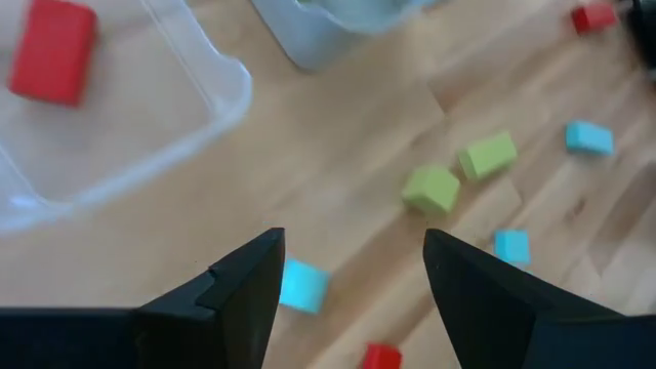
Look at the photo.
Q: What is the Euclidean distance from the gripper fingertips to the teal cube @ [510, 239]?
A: 27 centimeters.
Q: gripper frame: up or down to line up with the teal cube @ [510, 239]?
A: Down.
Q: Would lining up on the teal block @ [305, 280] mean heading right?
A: no
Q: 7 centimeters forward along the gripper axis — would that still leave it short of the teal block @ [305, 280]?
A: yes
